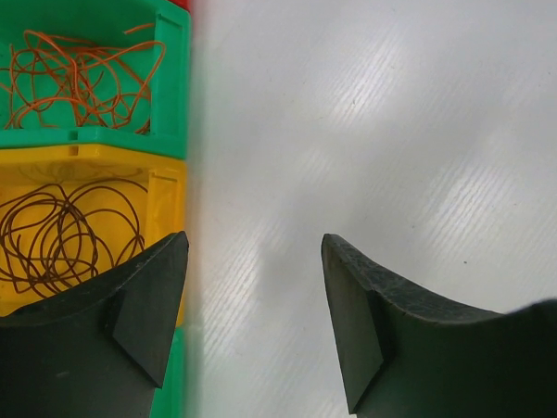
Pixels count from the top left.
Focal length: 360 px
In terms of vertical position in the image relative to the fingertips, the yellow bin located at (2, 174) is further up.
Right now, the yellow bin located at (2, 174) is 22.0 cm from the gripper tips.
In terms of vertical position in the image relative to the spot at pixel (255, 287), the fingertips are further up.
